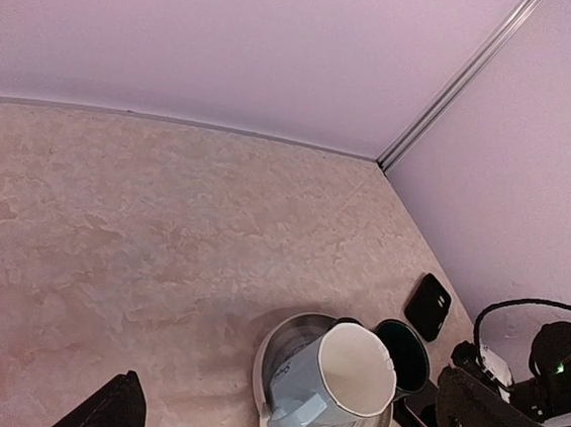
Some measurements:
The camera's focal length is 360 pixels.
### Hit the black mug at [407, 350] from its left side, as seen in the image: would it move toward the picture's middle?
No.

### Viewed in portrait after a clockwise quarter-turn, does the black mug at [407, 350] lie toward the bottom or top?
Bottom.

